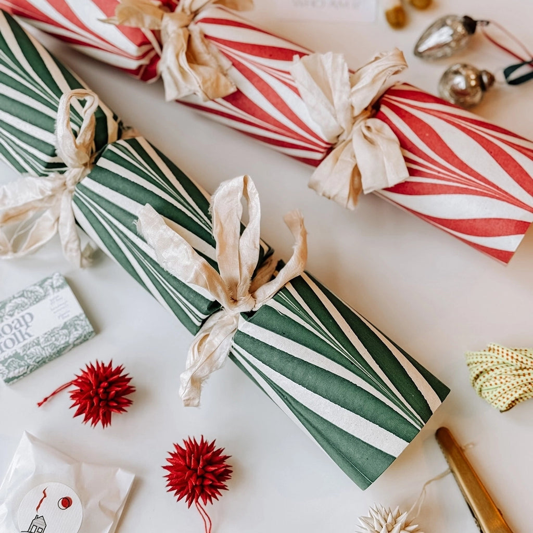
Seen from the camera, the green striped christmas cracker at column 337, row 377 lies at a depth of 0.54 m.
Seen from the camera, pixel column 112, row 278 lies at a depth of 0.63 m.
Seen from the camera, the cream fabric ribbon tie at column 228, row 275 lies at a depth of 0.54 m.
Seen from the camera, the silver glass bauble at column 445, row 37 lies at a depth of 0.64 m.
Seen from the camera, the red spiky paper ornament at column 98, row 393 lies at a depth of 0.58 m.
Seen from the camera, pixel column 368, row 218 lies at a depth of 0.64 m.
